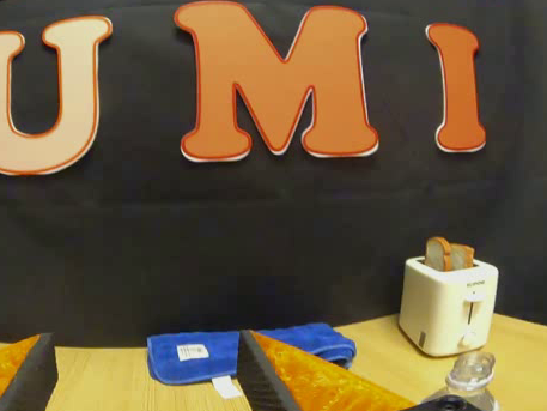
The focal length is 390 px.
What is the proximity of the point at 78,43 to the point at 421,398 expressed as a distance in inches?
32.65

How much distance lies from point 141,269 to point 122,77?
37.6 centimetres

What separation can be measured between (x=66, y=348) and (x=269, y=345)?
0.662 meters

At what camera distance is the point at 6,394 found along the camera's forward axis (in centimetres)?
8.1

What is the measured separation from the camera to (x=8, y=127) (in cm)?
51.7

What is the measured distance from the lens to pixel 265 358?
13.0 centimetres

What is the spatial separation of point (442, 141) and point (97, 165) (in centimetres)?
64.1

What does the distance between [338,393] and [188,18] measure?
0.652 m

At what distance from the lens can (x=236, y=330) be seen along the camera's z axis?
0.678 m

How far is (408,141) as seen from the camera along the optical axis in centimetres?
67.6

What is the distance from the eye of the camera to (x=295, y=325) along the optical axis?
2.294ft

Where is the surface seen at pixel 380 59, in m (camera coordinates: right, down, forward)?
(0.216, -0.290, 0.647)

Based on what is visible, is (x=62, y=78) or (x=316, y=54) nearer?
(x=62, y=78)

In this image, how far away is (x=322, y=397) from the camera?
4.16 inches

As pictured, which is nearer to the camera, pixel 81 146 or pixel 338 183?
pixel 81 146

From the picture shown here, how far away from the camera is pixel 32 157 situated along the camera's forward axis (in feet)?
1.772

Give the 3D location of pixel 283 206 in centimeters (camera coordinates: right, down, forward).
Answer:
(1.7, 0.3, 64.4)

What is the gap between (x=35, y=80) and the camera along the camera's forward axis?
525 millimetres

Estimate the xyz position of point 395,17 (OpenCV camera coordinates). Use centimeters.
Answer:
(27.4, -39.6, 65.1)

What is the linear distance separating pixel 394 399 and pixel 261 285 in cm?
57.8
